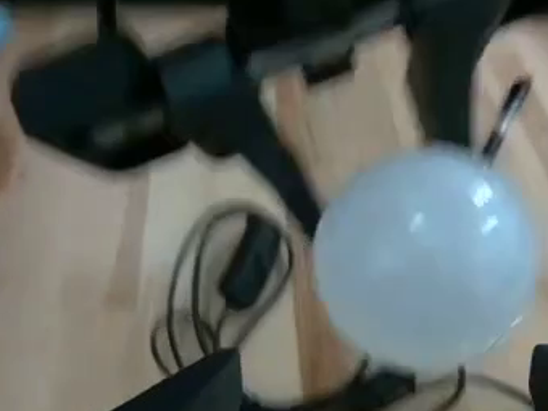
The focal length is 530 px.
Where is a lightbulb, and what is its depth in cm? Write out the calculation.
Location: (424, 247)
Edge pixels: (326, 304), (528, 219)
Size in the image = √((528 - 326)² + (304 - 219)²) = 219 px
Actual size ≈ 6.2 cm
Distance from the camera = focal length × actual size / size in the image = 530 × 6.2 / 219 = 15.0 cm
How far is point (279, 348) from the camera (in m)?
0.303
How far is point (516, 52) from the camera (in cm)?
49.6
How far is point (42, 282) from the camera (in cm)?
31.2
